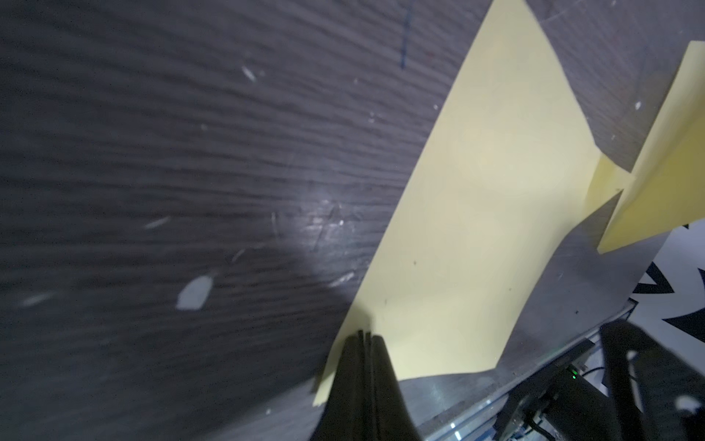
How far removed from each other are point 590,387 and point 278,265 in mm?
364

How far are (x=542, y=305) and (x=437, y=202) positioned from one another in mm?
164

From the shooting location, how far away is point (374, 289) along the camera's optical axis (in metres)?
0.087

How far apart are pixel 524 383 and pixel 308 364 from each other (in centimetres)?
27.4

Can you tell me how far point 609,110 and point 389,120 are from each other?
130mm

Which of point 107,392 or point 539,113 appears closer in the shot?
point 107,392

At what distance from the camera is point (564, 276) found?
183 millimetres

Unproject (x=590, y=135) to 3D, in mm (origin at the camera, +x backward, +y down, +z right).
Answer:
(-120, -36, 114)

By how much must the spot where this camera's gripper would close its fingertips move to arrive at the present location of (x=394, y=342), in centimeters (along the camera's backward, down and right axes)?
(-1.1, 0.1, 1.6)

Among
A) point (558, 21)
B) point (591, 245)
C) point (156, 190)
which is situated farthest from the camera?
point (591, 245)

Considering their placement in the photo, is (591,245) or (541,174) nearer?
(541,174)

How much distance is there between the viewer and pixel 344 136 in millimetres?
61

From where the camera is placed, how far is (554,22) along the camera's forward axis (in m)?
0.080

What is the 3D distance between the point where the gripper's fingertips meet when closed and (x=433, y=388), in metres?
0.081

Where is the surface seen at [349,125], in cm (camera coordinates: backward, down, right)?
(-6.0, -2.0, -0.2)

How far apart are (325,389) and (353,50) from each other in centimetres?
10.7

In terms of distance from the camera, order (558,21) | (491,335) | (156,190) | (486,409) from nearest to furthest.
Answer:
(156,190)
(558,21)
(491,335)
(486,409)

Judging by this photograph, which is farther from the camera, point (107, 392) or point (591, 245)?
point (591, 245)

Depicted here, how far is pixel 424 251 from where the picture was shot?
92 millimetres

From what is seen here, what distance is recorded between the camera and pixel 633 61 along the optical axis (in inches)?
4.57

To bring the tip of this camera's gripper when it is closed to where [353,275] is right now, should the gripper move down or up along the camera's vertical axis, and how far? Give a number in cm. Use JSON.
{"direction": "up", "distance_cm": 3.2}

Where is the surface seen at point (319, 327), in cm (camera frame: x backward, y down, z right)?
(-8.2, 3.5, -1.2)

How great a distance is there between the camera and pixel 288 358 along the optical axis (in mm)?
80

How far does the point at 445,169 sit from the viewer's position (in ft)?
0.265

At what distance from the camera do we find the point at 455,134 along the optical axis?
7.7cm

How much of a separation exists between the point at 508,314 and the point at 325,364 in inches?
4.95

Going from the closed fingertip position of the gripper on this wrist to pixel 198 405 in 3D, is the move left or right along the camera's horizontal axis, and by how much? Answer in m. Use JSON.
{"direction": "left", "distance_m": 0.045}
